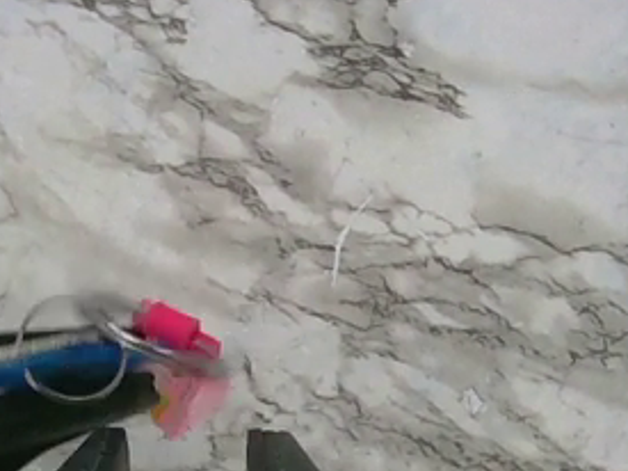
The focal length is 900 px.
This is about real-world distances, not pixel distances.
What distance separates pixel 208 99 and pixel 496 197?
12.6 centimetres

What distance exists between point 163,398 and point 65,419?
0.099ft

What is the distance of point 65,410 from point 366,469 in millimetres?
219

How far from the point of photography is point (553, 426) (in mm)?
354

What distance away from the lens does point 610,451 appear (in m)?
0.351

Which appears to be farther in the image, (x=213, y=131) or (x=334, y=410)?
(x=213, y=131)

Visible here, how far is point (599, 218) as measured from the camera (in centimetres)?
37.0

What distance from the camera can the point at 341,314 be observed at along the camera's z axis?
0.367 m

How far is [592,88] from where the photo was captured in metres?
0.381

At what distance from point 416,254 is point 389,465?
85mm

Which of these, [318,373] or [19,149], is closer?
[318,373]

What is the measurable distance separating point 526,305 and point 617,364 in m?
0.041

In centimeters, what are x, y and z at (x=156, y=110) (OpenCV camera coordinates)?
(-6.8, -5.3, 38.8)

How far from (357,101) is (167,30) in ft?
0.288

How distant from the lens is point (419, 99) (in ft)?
1.258

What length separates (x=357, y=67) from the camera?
388 millimetres

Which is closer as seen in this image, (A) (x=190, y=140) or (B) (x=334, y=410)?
(B) (x=334, y=410)

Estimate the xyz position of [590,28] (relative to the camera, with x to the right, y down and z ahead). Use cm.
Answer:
(11.1, -8.2, 38.7)

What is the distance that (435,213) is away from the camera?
1.225ft

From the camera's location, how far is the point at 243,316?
368 mm

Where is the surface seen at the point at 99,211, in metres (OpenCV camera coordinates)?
(-0.092, -0.010, 0.380)
